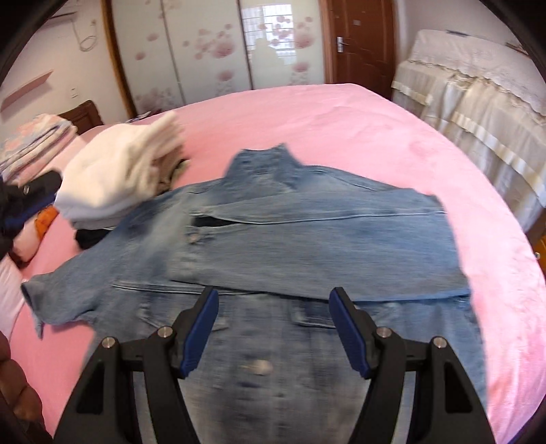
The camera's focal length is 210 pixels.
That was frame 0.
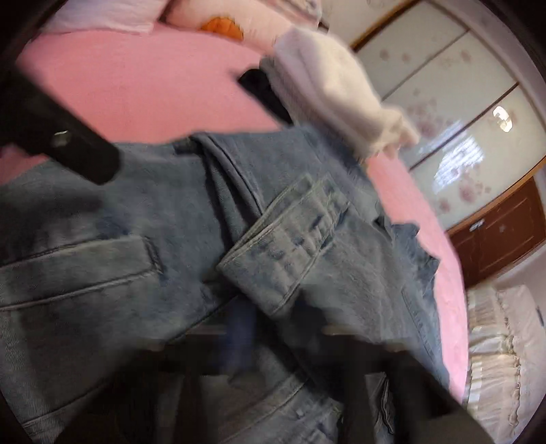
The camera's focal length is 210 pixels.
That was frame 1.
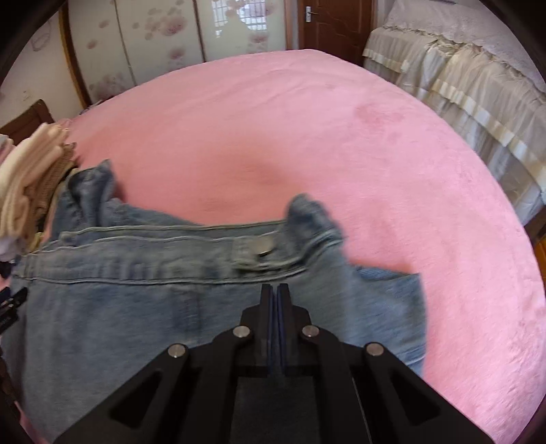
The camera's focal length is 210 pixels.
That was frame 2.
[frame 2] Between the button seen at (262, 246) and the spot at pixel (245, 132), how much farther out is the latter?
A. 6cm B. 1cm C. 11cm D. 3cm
C.
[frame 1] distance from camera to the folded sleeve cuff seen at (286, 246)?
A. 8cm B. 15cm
B.
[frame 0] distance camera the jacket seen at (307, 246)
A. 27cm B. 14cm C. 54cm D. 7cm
A.
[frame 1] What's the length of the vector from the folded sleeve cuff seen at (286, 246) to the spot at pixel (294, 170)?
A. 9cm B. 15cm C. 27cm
A.
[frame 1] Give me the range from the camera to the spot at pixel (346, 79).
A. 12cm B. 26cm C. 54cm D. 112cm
B.
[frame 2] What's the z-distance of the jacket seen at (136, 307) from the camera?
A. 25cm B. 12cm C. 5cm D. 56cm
B.
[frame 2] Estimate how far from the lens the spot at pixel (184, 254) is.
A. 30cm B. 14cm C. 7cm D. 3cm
B.
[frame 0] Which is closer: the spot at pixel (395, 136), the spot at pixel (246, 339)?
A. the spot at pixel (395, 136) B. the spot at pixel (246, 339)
B.
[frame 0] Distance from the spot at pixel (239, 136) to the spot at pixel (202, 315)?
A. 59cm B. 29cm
A.
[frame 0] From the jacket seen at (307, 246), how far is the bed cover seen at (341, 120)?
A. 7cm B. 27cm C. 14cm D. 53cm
D.
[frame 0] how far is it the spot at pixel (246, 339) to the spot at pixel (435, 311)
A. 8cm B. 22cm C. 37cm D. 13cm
B.
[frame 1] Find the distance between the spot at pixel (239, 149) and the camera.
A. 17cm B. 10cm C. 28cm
A.
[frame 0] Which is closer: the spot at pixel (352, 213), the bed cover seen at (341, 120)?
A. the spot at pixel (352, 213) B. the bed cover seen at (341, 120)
A.
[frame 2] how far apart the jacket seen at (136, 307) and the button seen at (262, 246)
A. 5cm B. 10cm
B.
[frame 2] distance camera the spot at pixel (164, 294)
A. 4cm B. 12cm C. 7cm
B.
